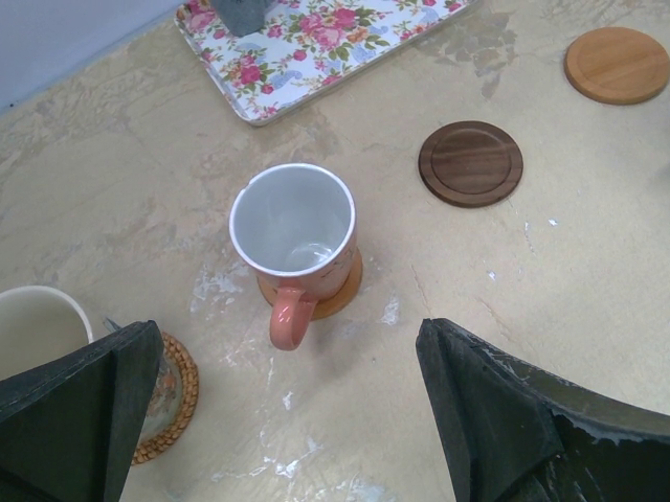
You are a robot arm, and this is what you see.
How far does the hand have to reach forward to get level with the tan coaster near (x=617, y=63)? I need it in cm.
33.4 centimeters.
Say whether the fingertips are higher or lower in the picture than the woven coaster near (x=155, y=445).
Higher.
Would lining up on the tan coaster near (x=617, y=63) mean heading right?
Yep.
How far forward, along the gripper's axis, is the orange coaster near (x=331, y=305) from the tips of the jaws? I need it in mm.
136 millimeters.
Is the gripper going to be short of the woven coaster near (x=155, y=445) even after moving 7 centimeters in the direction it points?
Nope.
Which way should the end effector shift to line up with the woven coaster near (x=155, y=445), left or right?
Left.
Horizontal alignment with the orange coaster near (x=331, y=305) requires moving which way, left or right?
Right.
